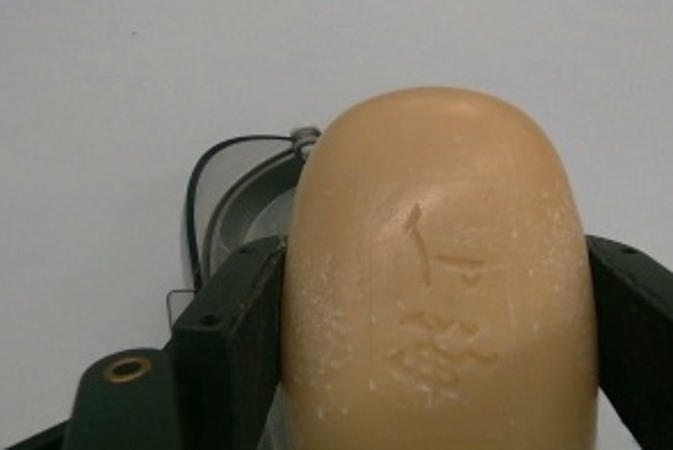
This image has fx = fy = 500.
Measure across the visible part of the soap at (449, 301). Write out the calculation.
Physical size ≈ 5.1 cm
Edge pixels: (284, 301), (592, 301)
Size in the image = 592 - 284 = 308 px
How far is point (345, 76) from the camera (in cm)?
23.5
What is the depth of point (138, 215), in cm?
19.1
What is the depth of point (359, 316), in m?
0.075
